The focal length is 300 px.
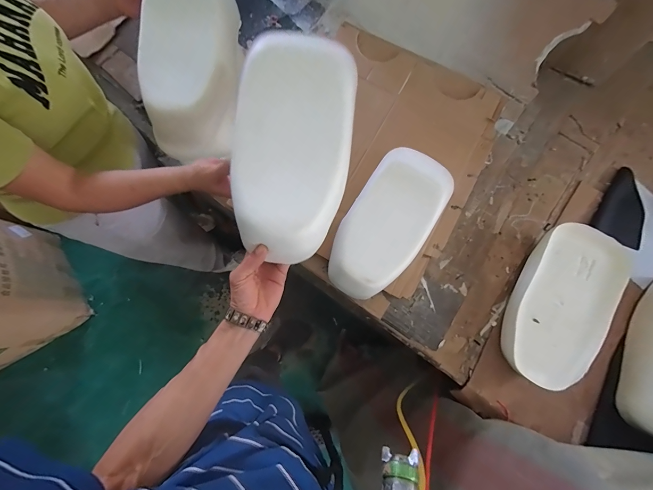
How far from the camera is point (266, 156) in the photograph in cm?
41.4

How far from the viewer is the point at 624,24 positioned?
2.532 feet

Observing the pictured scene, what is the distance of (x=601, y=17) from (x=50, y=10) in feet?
3.835

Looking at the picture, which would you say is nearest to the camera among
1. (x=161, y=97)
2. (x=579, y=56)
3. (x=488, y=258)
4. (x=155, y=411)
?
(x=155, y=411)

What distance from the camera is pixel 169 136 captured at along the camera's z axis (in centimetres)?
59.9

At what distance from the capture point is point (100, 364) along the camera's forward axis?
1.366 m

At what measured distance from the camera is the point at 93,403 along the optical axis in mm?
1339

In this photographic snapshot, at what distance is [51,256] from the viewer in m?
1.317

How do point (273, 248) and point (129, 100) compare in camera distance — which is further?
point (129, 100)

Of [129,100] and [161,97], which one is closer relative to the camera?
[161,97]

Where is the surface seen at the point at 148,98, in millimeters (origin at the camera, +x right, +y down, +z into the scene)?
(-367, -302, 617)

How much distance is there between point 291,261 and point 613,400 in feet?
2.773

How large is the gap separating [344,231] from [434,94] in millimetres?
475

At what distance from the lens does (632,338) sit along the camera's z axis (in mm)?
728

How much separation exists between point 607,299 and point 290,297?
3.652ft

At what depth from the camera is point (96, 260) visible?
1.433m

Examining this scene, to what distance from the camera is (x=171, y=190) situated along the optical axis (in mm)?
506

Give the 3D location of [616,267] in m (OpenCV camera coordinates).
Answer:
(0.673, 0.051, 0.691)

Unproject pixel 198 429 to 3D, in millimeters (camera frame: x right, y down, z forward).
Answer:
(-170, 246, 398)

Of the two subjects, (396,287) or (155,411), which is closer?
(155,411)

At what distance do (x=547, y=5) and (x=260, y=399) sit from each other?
108.8 cm

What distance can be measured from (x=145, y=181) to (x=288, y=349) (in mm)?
1067

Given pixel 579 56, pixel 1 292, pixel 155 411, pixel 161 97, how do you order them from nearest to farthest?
pixel 155 411 < pixel 161 97 < pixel 579 56 < pixel 1 292
